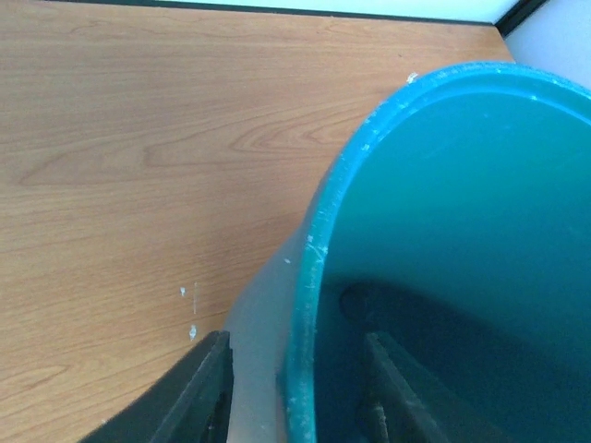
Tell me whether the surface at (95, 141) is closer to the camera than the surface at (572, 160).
no
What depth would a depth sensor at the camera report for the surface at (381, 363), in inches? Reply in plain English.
From the viewpoint of this photo, the surface at (381, 363) is 2.9 inches away.
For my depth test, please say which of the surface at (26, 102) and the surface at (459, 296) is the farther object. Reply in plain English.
Comparing the surface at (26, 102) with the surface at (459, 296), the object at greater depth is the surface at (26, 102).
